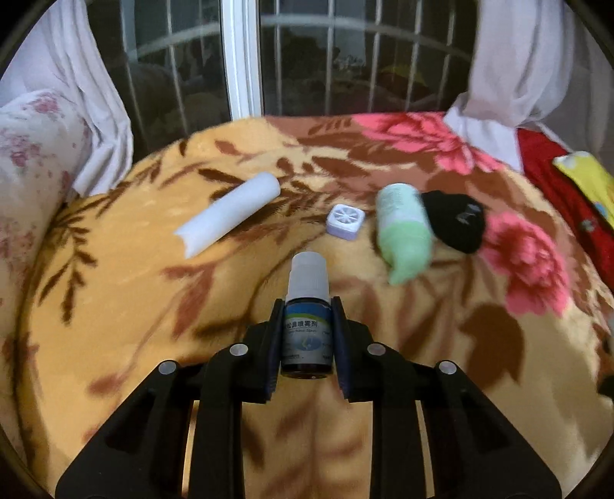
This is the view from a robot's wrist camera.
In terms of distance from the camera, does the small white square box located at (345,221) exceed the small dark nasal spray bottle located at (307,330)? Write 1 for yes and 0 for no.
1
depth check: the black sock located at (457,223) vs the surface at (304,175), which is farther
The farther one is the surface at (304,175).
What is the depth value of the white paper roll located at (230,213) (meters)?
The depth is 0.209 meters.
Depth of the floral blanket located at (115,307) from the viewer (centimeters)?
15.7 centimeters or so.
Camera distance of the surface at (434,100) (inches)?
I'd say 19.2 inches.
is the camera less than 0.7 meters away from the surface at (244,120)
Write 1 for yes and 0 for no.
1
